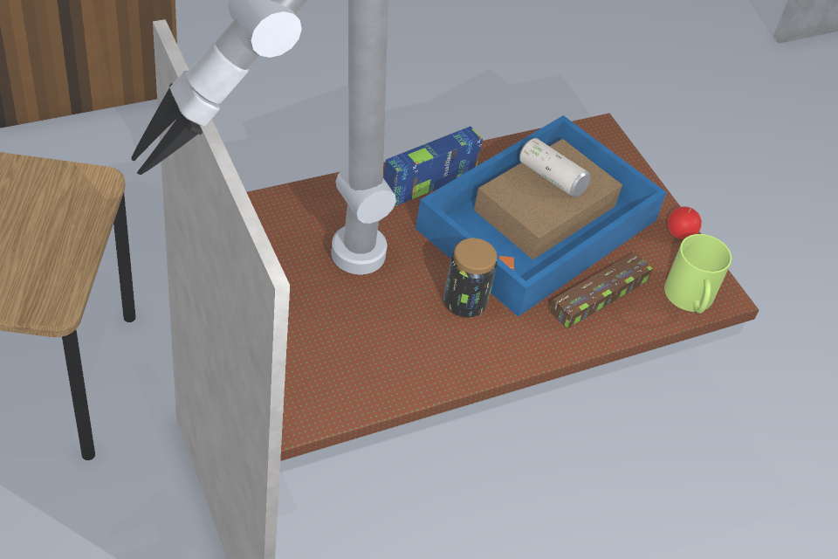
In this image, the depth of point (723, 151) is roughly 3.48 m.
The vector from the can @ (554, 167) to point (368, 461) has a length of 0.83 m.
The box @ (544, 203) sits 2.20 m from the camera.
Of the pair point (520, 277) and point (368, 461), the one farther out is point (368, 461).
The segment joining point (639, 184) and the box @ (544, 203) has a length of 0.20 m.
The range from the camera to the can @ (554, 167) is 2.21 m.
Point (133, 131) has a depth from the camera of 3.25 m.
From point (520, 277) to point (612, 36) it is 1.92 m.
